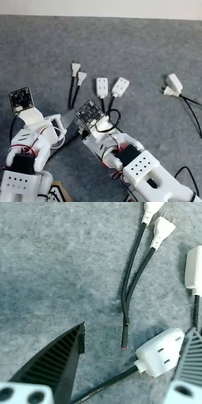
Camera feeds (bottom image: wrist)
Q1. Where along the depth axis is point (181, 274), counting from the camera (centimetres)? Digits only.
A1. 23.2

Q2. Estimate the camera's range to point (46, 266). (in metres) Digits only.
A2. 0.237

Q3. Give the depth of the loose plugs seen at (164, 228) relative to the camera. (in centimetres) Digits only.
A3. 24.2

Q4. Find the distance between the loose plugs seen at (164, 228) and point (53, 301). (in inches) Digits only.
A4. 6.4

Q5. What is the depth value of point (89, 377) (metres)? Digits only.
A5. 0.191

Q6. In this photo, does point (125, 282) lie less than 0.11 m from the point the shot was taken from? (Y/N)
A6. N.

